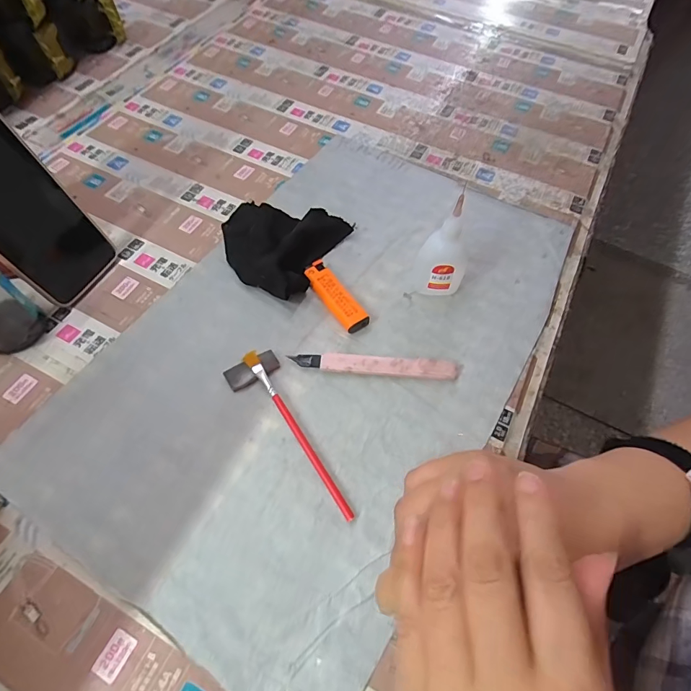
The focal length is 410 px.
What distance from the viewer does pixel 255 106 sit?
533 mm

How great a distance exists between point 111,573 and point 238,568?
0.08m

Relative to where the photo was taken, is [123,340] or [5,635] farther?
[123,340]

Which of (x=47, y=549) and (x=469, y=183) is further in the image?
(x=469, y=183)

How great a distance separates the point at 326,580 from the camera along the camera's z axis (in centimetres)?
26.5

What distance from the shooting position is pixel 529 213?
0.44 meters

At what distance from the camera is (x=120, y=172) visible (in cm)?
46.5

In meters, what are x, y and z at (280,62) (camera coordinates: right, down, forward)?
(-0.092, -0.401, 0.578)

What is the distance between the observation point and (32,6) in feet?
1.55

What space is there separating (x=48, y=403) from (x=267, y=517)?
0.20 m

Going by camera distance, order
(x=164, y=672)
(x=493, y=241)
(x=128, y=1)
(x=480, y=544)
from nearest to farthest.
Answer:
(x=480, y=544), (x=164, y=672), (x=493, y=241), (x=128, y=1)

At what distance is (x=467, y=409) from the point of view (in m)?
0.33

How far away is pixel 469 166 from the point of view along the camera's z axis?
0.48 m

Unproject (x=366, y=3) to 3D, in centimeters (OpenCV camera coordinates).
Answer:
(3.4, -55.2, 65.9)

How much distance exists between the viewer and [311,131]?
1.665ft

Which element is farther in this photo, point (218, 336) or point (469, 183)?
point (469, 183)

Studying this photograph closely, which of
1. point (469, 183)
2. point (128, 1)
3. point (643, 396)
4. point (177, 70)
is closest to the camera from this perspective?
point (469, 183)

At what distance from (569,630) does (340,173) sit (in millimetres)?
451

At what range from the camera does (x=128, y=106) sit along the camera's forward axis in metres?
0.52

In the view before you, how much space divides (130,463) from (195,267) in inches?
7.49

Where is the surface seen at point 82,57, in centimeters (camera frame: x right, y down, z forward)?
(-36.1, -39.5, 56.0)

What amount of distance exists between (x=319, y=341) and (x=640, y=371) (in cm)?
117.4

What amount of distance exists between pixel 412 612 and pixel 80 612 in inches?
8.85
